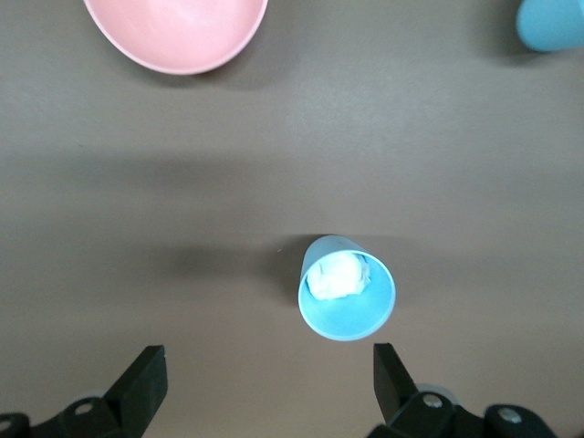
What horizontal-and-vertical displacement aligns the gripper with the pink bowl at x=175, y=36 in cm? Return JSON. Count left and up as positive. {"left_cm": 8, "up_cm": 19}
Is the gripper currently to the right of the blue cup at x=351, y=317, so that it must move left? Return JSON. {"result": false}
